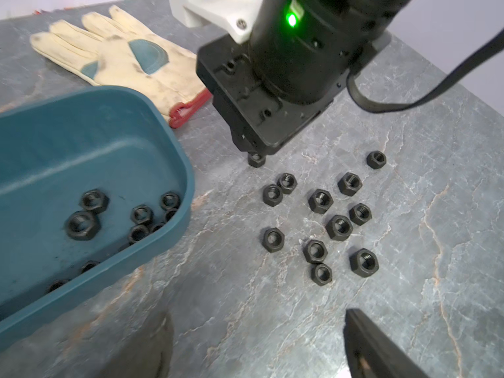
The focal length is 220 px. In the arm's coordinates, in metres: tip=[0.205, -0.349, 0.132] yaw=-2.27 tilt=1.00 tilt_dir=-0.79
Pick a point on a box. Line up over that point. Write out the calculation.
Box: pixel (39, 144)
Going straight down, the gripper lands at: (237, 326)
Offset right in the picture ~ -0.199 m
Offset up in the picture ~ 0.144 m
Picture right, in the arm's axes = (cos(yaw), sin(yaw)) = (cos(-2.27), sin(-2.27)) = (-0.644, -0.765)
Picture up, in the arm's axes = (-sin(yaw), cos(yaw)) = (0.765, -0.644)
Move = offset right * picture right + offset up * picture up = -0.199 * (-0.644, -0.765) + 0.144 * (0.765, -0.644) = (0.238, 0.059) m
New position = tip + move = (0.205, -0.349) + (0.238, 0.059) = (0.443, -0.290) m
Length of the move = sqrt(0.238**2 + 0.059**2) = 0.245 m
Lined up to begin with (within 0.02 m)? 0.245 >= 0.02, so no
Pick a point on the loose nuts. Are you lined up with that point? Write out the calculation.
Loose nuts: pixel (321, 201)
Going straight down, the gripper lands at: (237, 326)
Offset right in the picture ~ 0.094 m
Offset up in the picture ~ 0.120 m
Picture right, in the arm's axes = (cos(yaw), sin(yaw)) = (cos(-2.27), sin(-2.27)) = (-0.644, -0.765)
Picture up, in the arm's axes = (-sin(yaw), cos(yaw)) = (0.765, -0.644)
Move = offset right * picture right + offset up * picture up = 0.094 * (-0.644, -0.765) + 0.120 * (0.765, -0.644) = (0.031, -0.149) m
New position = tip + move = (0.205, -0.349) + (0.031, -0.149) = (0.236, -0.498) m
Length of the move = sqrt(0.031**2 + (-0.149)**2) = 0.152 m
Lined up (within 0.02 m)? 0.152 >= 0.02, so no
